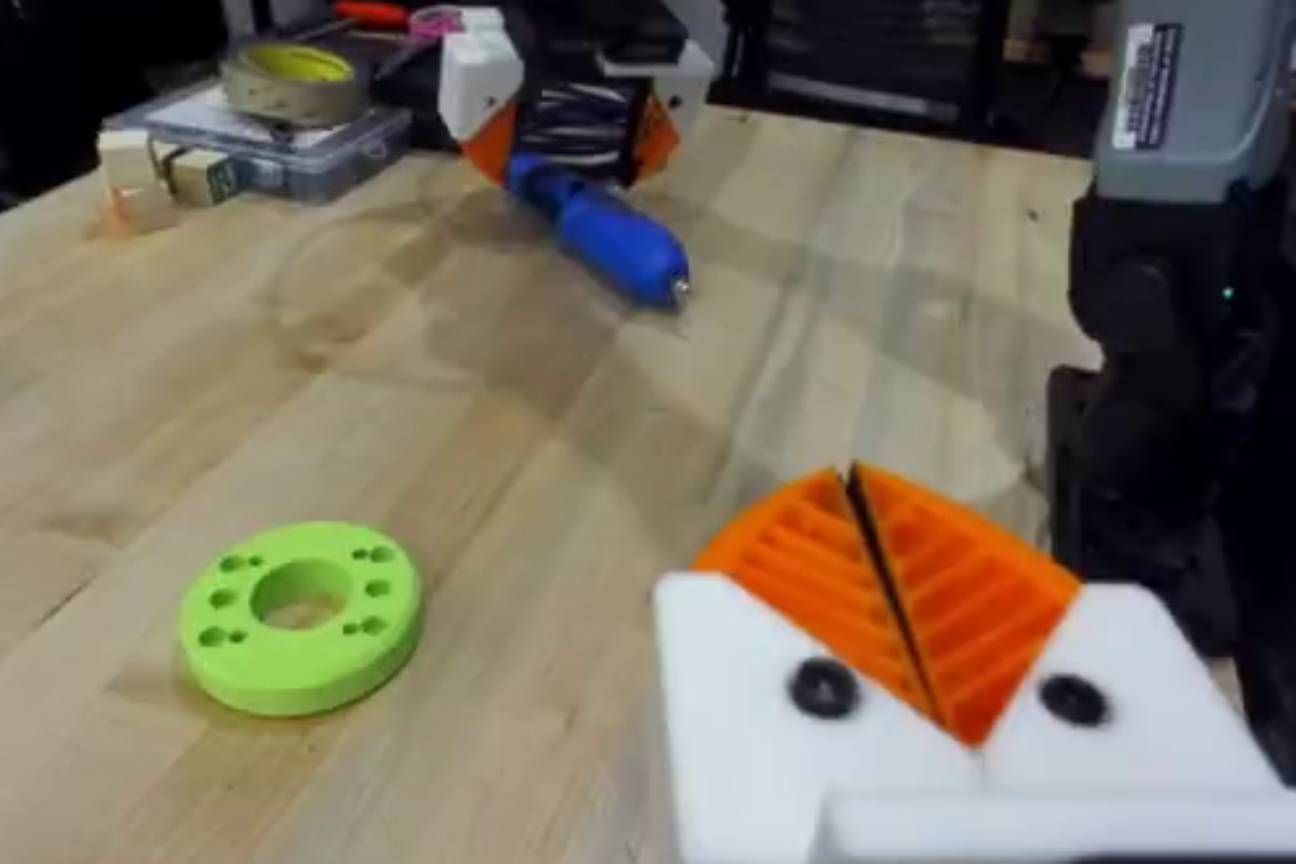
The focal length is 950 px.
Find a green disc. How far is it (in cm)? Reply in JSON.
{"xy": [302, 606], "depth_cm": 38.2}
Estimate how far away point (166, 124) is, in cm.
71.7
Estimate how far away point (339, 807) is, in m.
0.315
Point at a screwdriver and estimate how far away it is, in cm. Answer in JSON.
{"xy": [616, 239], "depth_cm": 58.6}
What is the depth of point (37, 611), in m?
0.377
